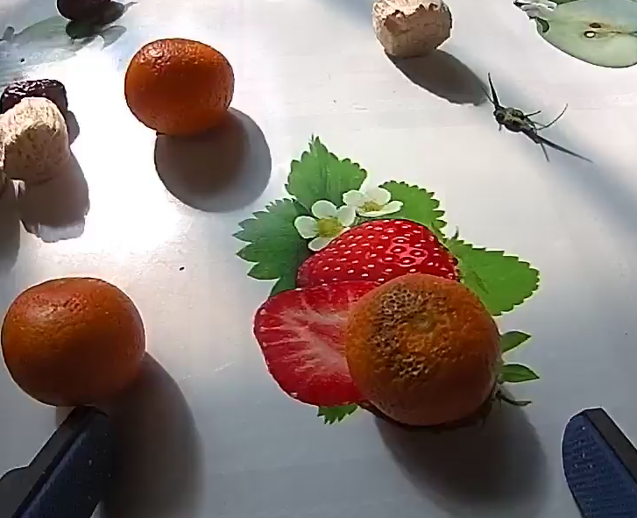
How much distance separates the camera from point x=365, y=231? A rough figure will do.

~145mm

which is deeper point x=230, y=289 or point x=406, y=454

point x=230, y=289

What's the depth of point x=335, y=240 in this frame? A rough figure will do.

~144mm

